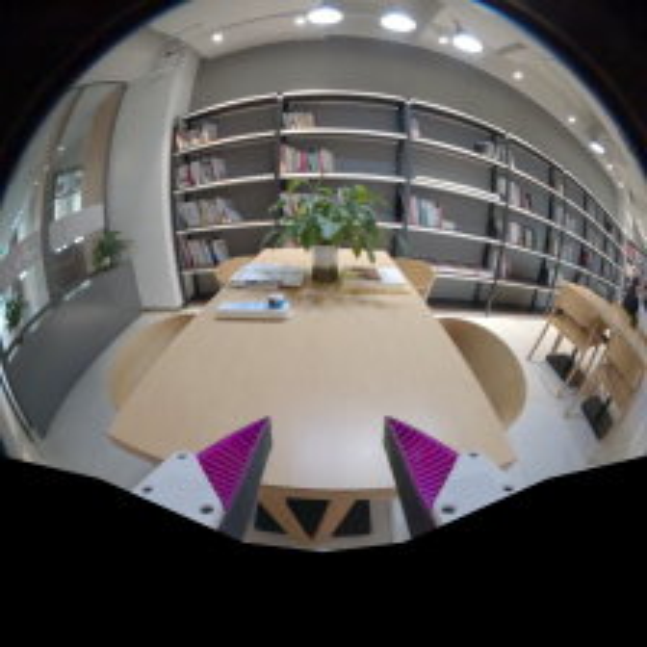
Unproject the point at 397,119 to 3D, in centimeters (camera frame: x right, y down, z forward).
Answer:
(68.8, -191.0, 171.1)

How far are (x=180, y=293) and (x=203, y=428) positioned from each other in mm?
2465

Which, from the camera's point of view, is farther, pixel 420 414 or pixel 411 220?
pixel 411 220

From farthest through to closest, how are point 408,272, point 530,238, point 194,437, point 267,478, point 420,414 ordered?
1. point 530,238
2. point 408,272
3. point 420,414
4. point 194,437
5. point 267,478

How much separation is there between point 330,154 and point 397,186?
689 millimetres

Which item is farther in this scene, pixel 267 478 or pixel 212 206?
pixel 212 206

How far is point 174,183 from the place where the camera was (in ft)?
5.96

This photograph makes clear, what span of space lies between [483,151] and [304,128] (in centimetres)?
172.7

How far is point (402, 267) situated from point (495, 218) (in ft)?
5.83

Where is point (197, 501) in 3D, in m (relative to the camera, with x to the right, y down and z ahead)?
(-0.046, 0.064, 0.065)

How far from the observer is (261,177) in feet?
6.04

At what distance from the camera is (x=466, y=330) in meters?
0.69

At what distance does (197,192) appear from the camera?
2132mm

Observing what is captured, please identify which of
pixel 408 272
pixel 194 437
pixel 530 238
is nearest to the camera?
pixel 194 437

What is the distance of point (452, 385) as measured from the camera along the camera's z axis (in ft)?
1.42

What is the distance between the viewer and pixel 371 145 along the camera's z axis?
6.183 feet

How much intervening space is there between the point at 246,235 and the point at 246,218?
0.18 meters

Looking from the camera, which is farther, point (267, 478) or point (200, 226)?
point (200, 226)

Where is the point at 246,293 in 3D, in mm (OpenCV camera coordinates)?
(-255, -98, 809)

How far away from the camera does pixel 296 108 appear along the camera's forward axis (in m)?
1.70

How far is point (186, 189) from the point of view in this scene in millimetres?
1855

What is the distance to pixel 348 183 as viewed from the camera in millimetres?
2082

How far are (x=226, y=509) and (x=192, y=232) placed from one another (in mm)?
2819
